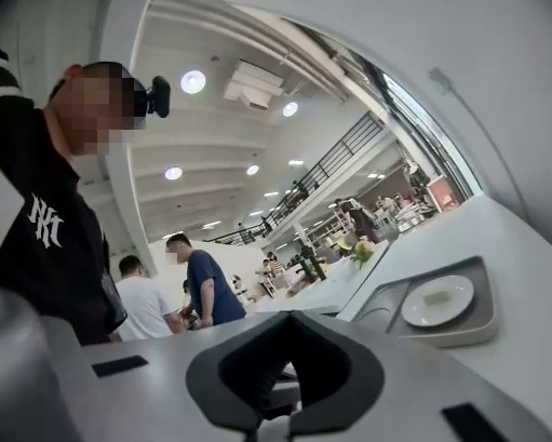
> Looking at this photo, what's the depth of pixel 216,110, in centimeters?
456.5 cm
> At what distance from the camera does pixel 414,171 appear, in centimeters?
302.9 cm
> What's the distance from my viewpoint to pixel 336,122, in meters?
5.617 m
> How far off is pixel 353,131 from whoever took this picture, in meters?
5.321 m
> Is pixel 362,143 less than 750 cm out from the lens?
Yes
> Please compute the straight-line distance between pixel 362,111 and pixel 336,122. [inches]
41.9 in
